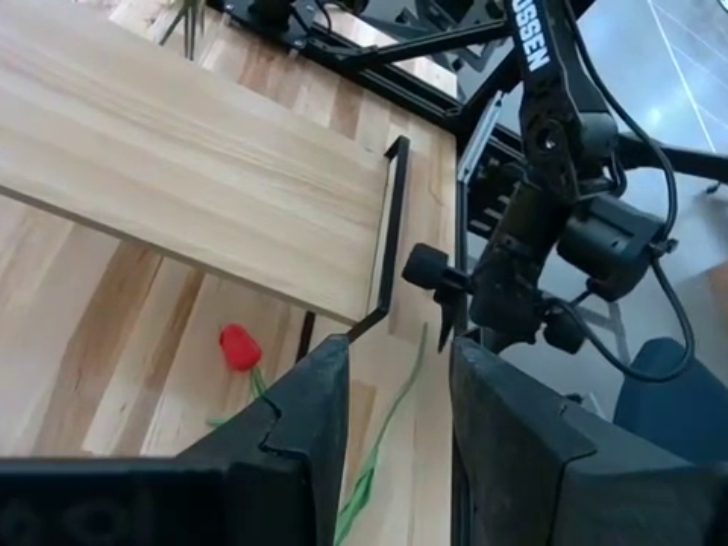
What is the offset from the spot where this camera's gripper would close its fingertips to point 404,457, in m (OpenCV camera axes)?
(0.033, 0.176, 0.411)

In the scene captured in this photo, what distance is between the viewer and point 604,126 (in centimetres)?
41.0

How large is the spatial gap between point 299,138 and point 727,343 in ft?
9.837

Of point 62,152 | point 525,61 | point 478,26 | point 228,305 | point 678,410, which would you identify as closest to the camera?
point 62,152

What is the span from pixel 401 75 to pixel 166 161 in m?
0.565

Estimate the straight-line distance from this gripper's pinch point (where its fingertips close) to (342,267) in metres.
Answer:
0.307

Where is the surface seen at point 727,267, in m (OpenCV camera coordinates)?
(2.055, -0.030, 2.769)

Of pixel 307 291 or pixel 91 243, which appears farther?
pixel 91 243

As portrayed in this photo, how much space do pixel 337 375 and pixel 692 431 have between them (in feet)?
5.283

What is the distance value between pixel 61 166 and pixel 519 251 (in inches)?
14.74

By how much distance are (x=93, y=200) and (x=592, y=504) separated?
36.1cm

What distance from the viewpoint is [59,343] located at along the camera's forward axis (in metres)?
0.417

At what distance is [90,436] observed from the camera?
0.397m

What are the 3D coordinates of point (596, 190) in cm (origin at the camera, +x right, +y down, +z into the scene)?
(19.7, -7.0, 41.6)

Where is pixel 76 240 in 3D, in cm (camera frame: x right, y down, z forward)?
(-27.5, -3.1, 46.6)

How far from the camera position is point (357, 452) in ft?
1.636

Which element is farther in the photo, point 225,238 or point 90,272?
point 90,272

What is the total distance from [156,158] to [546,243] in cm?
33.9

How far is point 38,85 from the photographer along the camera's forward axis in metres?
0.359

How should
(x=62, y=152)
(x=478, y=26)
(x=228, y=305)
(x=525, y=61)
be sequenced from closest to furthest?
(x=62, y=152), (x=525, y=61), (x=228, y=305), (x=478, y=26)

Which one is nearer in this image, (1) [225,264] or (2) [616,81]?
(1) [225,264]

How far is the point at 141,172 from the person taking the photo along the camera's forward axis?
366 millimetres

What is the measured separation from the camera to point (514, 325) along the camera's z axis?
44.3 cm

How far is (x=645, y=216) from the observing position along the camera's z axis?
0.393 meters

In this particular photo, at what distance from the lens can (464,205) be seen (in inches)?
30.77

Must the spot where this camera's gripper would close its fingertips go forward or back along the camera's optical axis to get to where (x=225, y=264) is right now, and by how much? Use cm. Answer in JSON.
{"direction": "forward", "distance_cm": 25.3}

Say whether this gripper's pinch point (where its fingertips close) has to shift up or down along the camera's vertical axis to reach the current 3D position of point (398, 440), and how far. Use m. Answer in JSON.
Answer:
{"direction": "down", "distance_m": 0.160}
